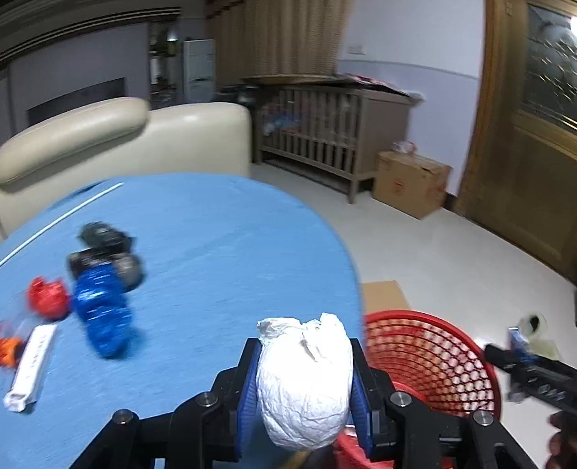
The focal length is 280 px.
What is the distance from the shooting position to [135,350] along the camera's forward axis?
0.246 meters

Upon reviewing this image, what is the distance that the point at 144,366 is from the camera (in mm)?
230

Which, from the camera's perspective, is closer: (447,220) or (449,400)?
(449,400)

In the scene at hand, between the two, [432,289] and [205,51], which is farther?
[205,51]

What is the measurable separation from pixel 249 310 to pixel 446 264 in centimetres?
145.5

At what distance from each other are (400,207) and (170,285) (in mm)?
1914

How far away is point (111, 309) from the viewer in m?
0.239

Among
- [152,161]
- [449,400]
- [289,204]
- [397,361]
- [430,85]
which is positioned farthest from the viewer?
[430,85]

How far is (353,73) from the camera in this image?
234.4cm

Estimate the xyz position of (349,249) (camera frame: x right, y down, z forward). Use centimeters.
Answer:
(33.4, 8.1, 151.9)

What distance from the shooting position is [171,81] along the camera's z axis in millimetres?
4003

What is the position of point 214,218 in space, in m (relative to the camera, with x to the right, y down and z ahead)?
(-0.132, -0.030, 0.492)

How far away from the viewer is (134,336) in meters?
0.261

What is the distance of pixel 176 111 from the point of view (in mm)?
806

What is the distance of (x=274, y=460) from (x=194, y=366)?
0.118 m

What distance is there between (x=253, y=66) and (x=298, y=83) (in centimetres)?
175.0

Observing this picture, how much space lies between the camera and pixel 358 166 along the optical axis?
1.917 metres

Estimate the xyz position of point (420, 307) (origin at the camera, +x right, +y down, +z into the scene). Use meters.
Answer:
(0.593, 0.314, 1.134)

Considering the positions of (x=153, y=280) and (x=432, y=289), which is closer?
(x=153, y=280)

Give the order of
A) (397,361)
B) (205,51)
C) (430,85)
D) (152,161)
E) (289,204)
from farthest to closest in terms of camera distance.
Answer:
(205,51) > (430,85) > (152,161) > (289,204) > (397,361)

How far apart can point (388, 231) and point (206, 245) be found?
149.6cm

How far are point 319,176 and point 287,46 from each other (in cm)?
176.5

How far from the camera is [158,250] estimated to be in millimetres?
405
